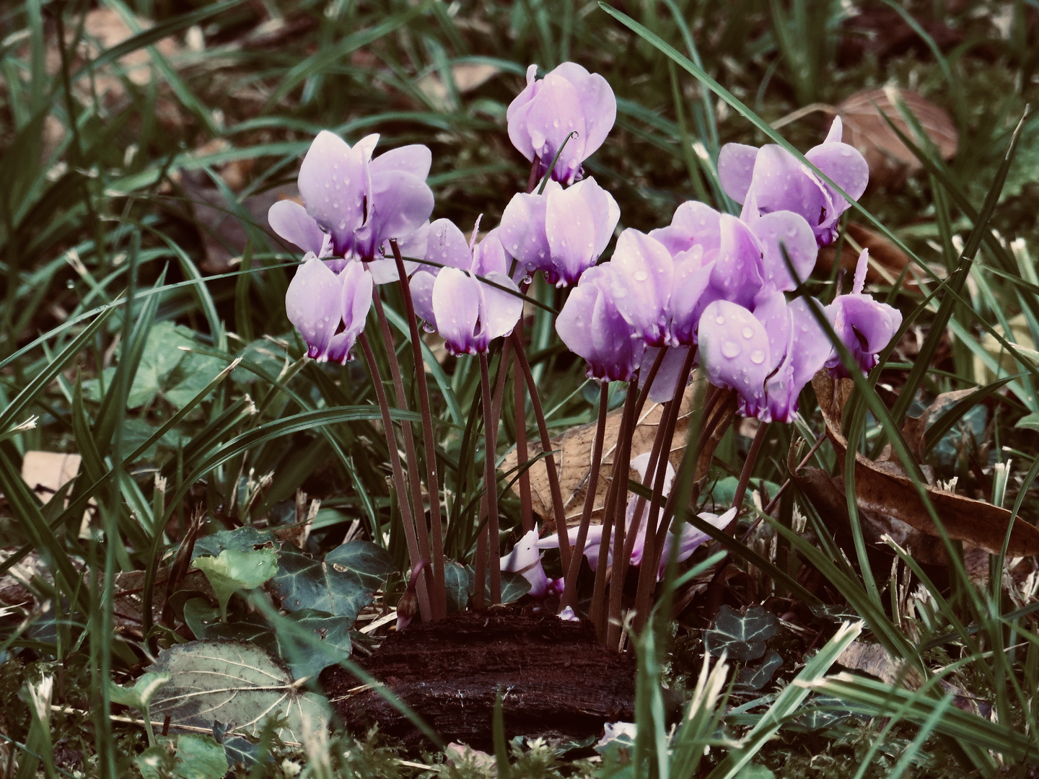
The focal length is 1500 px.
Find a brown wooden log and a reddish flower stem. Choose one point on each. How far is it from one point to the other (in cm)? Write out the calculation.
Brown wooden log: at (483, 666), depth: about 38.0 cm
Reddish flower stem: at (427, 439), depth: about 38.1 cm
Difference in the image plane: about 5.9 cm
Depth difference = 38.1 - 38.0 = 0.1 cm
Straight-line distance = sqrt(difference in the image plane^2 + depth difference^2) = sqrt(5.9^2 + 0.1^2) = 5.9 cm
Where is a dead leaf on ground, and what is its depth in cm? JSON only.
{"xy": [582, 459], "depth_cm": 45.3}
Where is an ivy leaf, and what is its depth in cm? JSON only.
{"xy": [234, 691], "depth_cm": 38.3}
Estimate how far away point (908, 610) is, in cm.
40.9
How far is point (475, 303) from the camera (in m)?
0.357
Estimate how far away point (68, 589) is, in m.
0.411
